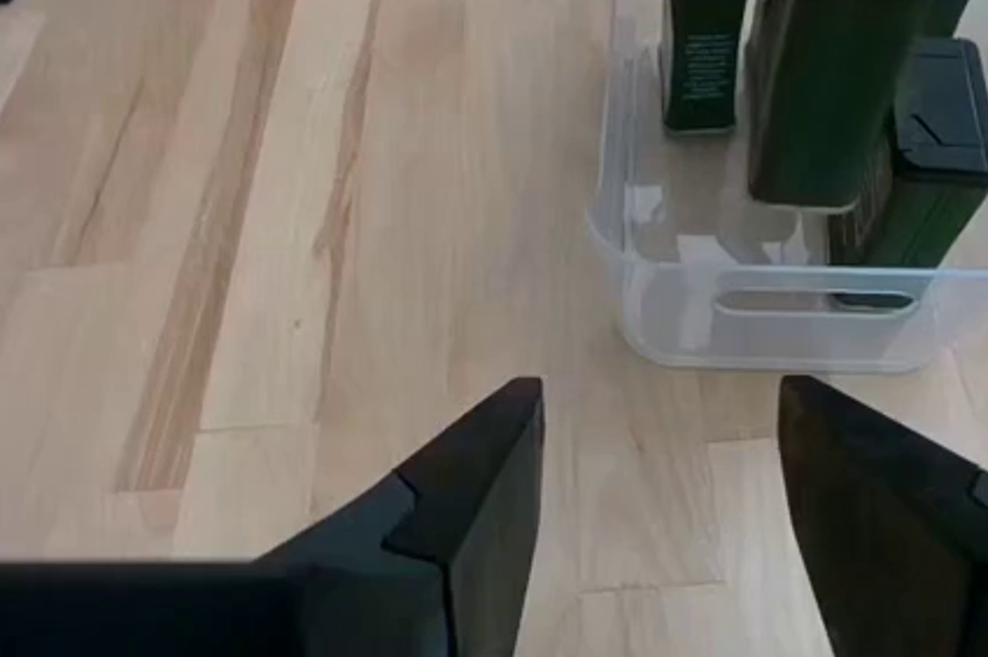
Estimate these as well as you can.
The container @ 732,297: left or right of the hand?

right

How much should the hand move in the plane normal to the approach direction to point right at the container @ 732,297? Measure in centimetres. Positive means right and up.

[3.6, -3.7]

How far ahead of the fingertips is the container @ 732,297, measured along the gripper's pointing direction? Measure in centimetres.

13.0

